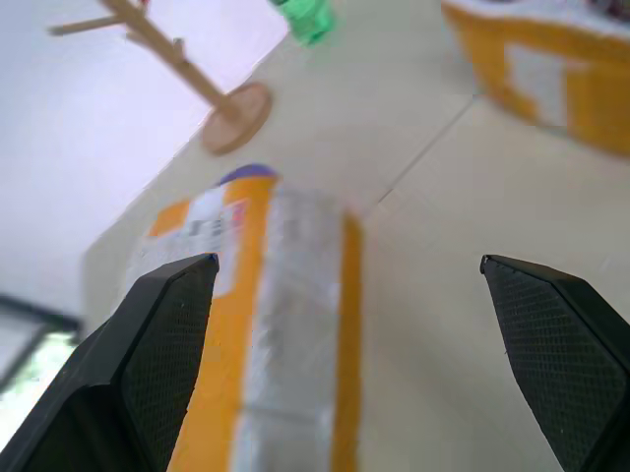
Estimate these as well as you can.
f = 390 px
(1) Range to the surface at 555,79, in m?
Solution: Roughly 0.223 meters.
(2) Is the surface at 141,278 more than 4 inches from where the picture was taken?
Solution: No.
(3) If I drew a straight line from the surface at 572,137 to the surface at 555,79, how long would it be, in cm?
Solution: Roughly 6.6 centimeters.
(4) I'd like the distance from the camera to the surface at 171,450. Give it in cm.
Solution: Roughly 7.1 centimeters.
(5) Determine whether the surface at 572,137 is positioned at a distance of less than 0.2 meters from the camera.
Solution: No.
